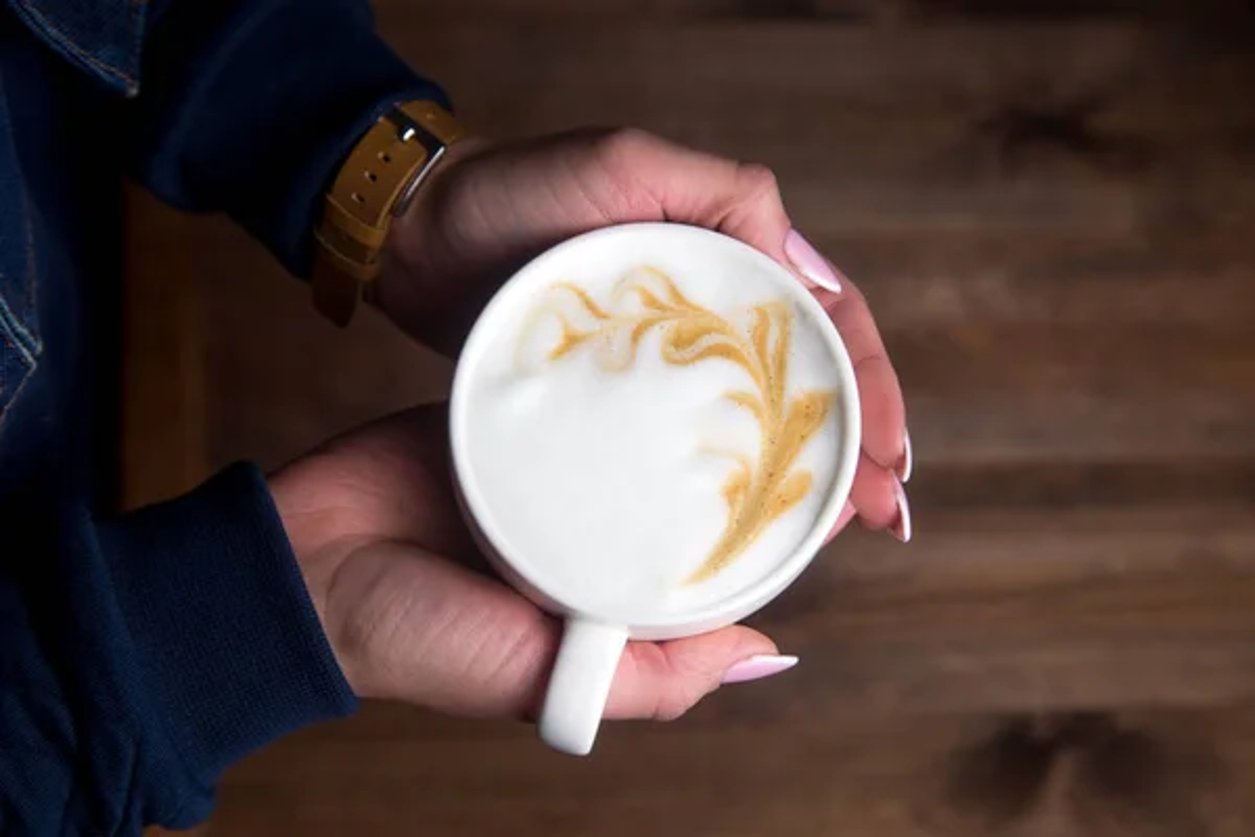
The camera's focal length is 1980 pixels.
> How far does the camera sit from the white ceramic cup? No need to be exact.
441 mm
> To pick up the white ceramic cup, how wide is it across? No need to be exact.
88 mm
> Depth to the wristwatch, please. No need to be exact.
509 mm
